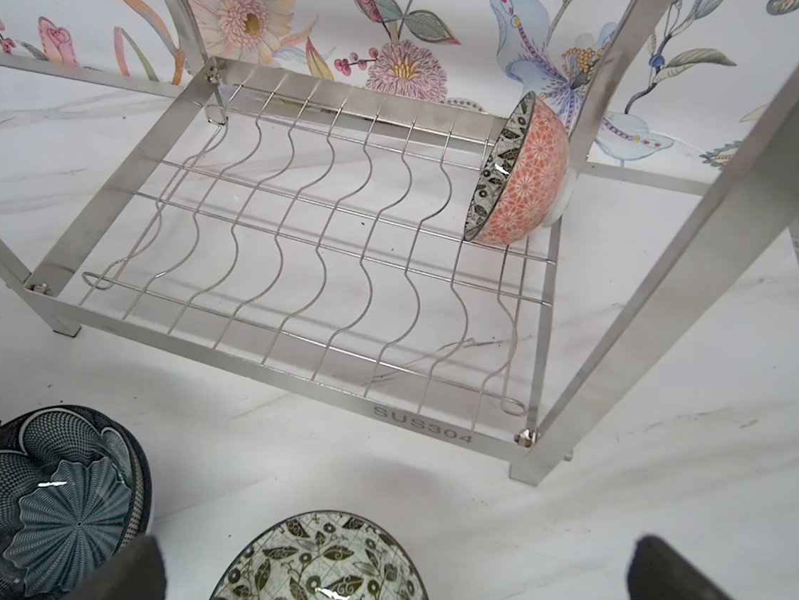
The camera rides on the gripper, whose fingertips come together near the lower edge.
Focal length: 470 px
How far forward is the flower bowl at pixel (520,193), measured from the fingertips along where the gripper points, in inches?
10.3

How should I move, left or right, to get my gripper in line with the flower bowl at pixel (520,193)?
right

